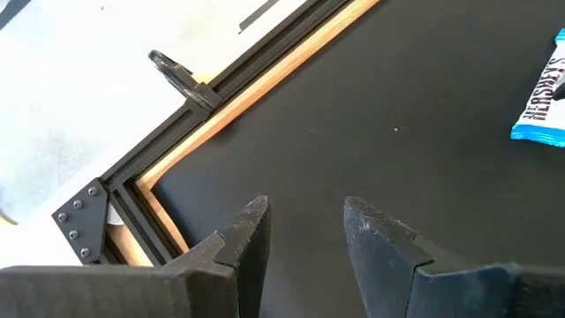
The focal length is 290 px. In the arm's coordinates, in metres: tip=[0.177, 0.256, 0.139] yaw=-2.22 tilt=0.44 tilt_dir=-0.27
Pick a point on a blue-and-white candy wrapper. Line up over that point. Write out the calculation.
Blue-and-white candy wrapper: at (538, 127)
Going straight down, the gripper lands at: (324, 192)
Offset right in the image ≈ 0.166 m
Offset up in the image ≈ 0.052 m
Image right, in the arm's axes = (cos(yaw), sin(yaw)) = (cos(-2.22), sin(-2.22)) = (-0.605, -0.797)
Image up, in the arm's axes = (-sin(yaw), cos(yaw)) = (0.797, -0.605)
Move = offset right × image right + offset up × image up = 0.166 × (-0.605, -0.797) + 0.052 × (0.797, -0.605) = (-0.059, -0.164) m
Goal = tip + move = (0.177, 0.256) + (-0.059, -0.164) = (0.118, 0.092) m
Distance to move = √((-0.059)² + (-0.164)²) = 0.174 m
Already lined up (within 0.02 m)? 0.174 ≥ 0.02, so no
